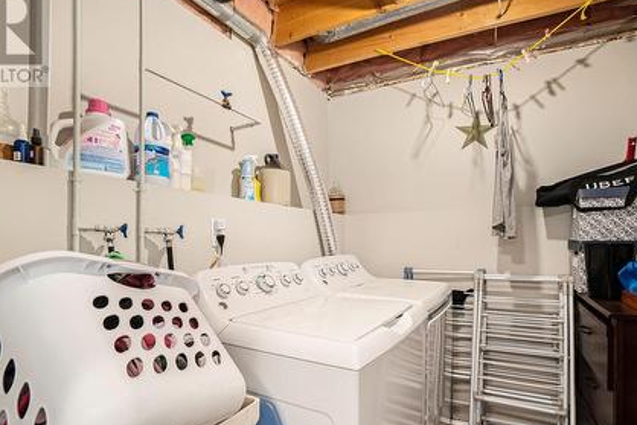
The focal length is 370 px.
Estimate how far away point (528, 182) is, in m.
2.040
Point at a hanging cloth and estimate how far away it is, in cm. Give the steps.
Pixel: (503, 172)
Opposite edges: (500, 70), (505, 238)
Size in the image = sqrt((505 - 500)^2 + (238 - 70)^2) = 168 px
Physical size ≈ 80.9 cm
Depth = focal length * physical size / size in the image = 370 * 80.9 / 168 = 178.2 cm
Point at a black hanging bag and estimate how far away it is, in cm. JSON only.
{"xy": [607, 182], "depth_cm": 168.2}
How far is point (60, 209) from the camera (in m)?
1.062
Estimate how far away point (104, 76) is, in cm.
128.1
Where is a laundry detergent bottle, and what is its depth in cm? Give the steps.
Pixel: (95, 142)
Opposite edges: (51, 128), (128, 156)
Size in the image = sqrt((128 - 51)^2 + (156 - 128)^2) = 82 px
Physical size ≈ 25.8 cm
Depth = focal length * physical size / size in the image = 370 * 25.8 / 82 = 116.4 cm
